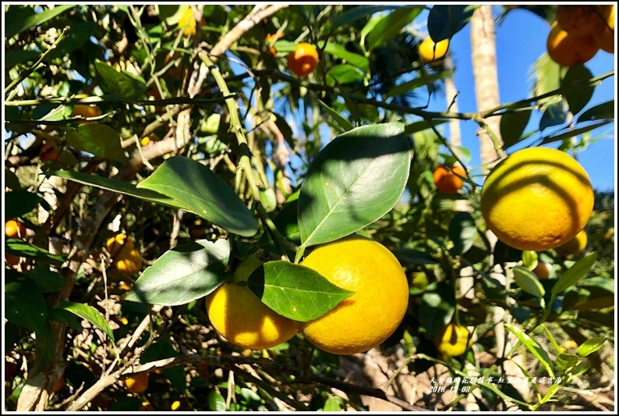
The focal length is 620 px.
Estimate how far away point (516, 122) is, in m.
0.575
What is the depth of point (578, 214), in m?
0.448
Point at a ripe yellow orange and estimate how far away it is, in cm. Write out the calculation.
Pixel: (367, 296)
Opposite edges: (347, 354), (367, 239)
Size in the image = √((367 − 347)² + (354 − 239)²) = 117 px
Actual size ≈ 7.2 cm
Distance from the camera = focal length × actual size / size in the image = 620 × 7.2 / 117 = 38.2 cm
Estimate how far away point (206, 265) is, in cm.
39.4
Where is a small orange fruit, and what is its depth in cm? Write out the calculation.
Pixel: (569, 47)
Opposite edges: (546, 40), (595, 54)
Size in the image = √((595 − 546)² + (54 − 40)²) = 51 px
Actual size ≈ 4.4 cm
Distance from the camera = focal length × actual size / size in the image = 620 × 4.4 / 51 = 53.5 cm
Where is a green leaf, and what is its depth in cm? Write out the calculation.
Pixel: (118, 187)
Opposite edges: (47, 172), (192, 211)
Size in the image = √((192 − 47)² + (211 − 172)²) = 150 px
Actual size ≈ 8.0 cm
Distance from the camera = focal length × actual size / size in the image = 620 × 8.0 / 150 = 33.1 cm
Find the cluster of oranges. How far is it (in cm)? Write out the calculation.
Pixel: (581, 33)
Opposite edges: (548, 53), (613, 13)
Size in the image = √((613 − 548)² + (53 − 13)²) = 76 px
Actual size ≈ 6.3 cm
Distance from the camera = focal length × actual size / size in the image = 620 × 6.3 / 76 = 51.4 cm
